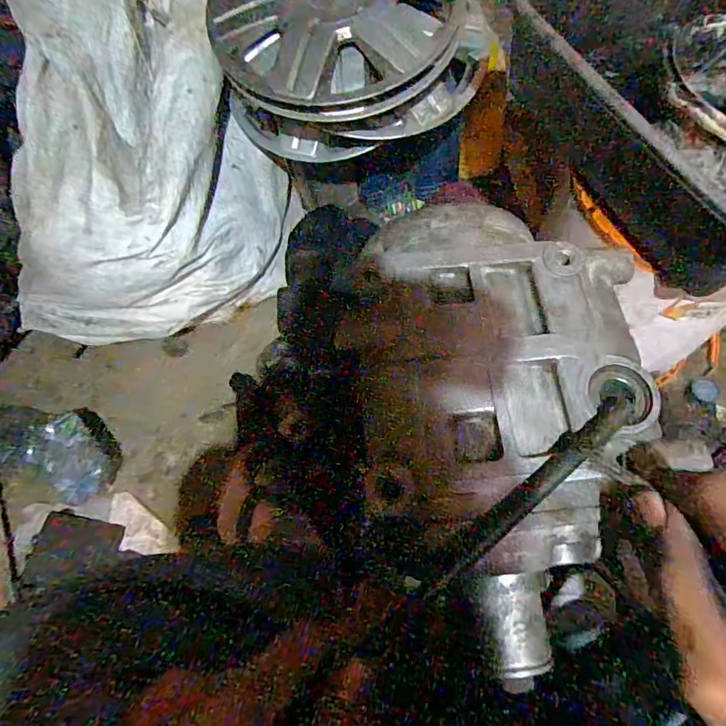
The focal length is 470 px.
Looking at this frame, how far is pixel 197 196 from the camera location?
0.682 meters

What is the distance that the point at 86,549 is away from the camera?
2.577 ft

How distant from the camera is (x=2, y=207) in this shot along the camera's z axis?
697 millimetres

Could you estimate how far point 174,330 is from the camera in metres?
0.818

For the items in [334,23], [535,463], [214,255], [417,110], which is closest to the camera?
[535,463]

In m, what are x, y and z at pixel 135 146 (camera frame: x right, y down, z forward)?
(-0.317, -0.310, 0.661)

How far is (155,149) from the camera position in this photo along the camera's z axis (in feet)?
2.174

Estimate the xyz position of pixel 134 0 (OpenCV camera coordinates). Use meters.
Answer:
(-0.323, -0.520, 0.647)

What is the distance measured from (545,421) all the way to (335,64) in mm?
559

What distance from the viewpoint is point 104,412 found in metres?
0.856

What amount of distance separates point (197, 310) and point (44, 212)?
24.4 centimetres

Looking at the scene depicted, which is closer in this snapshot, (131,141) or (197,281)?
(131,141)

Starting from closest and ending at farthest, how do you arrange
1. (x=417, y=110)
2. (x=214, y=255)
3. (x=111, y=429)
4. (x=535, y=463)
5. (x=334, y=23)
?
1. (x=535, y=463)
2. (x=334, y=23)
3. (x=417, y=110)
4. (x=214, y=255)
5. (x=111, y=429)

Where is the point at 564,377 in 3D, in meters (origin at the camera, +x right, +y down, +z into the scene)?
(0.105, 0.006, 0.234)

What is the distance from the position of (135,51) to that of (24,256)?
337 mm

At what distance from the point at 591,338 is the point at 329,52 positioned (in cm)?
54.1

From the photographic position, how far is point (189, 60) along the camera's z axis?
63.5 centimetres

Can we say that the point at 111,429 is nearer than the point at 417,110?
No

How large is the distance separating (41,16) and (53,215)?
0.868 ft

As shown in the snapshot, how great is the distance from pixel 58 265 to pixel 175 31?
378 mm

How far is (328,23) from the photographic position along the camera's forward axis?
22.70 inches

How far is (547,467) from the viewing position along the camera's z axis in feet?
0.711

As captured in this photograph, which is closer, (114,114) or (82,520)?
(114,114)
